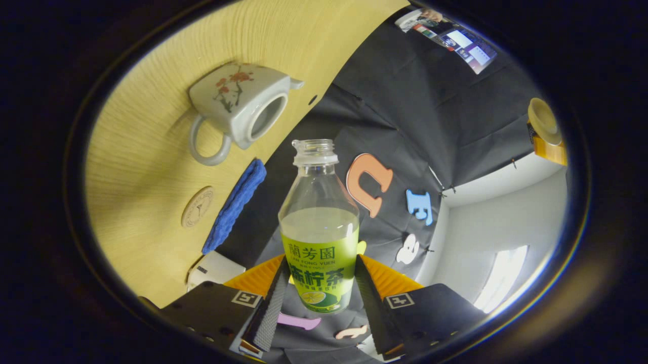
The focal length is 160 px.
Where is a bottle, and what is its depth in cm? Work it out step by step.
Location: (318, 213)
Edge pixels: (280, 226), (358, 226)
Span in the image = 358 - 280 = 78 px
Actual span ≈ 5.6 cm
Depth = focal length × actual span / span in the image = 160 × 5.6 / 78 = 11.5 cm
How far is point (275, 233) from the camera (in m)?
0.60
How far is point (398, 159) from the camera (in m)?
1.01
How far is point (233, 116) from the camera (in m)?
0.08
